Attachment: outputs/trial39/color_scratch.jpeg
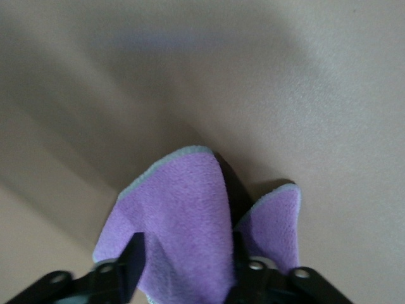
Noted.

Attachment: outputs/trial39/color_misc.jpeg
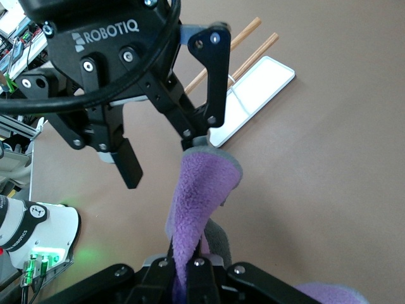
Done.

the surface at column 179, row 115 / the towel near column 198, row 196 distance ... 61 mm.
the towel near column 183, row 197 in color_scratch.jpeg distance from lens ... 138 mm.
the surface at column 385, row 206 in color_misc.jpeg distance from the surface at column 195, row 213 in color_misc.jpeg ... 339 mm.
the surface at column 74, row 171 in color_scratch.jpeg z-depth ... 179 mm.
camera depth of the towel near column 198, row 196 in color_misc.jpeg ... 158 mm.
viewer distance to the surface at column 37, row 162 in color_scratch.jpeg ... 181 mm.
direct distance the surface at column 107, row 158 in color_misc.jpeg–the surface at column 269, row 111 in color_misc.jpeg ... 399 mm.
